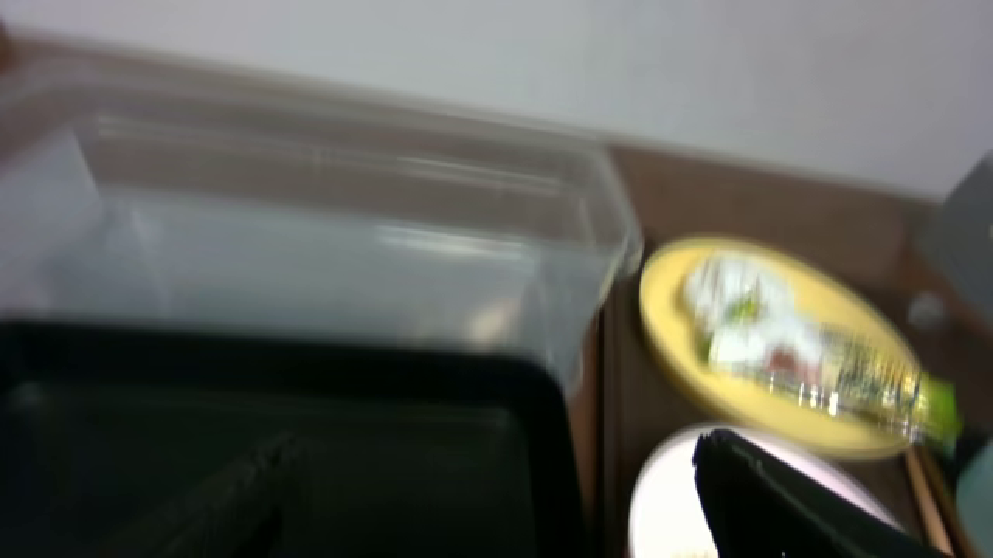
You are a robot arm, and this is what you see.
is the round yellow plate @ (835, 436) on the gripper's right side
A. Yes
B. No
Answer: A.
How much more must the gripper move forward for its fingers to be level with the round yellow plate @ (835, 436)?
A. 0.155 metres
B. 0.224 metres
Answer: A.
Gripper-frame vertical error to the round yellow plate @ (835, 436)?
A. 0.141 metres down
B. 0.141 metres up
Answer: A.
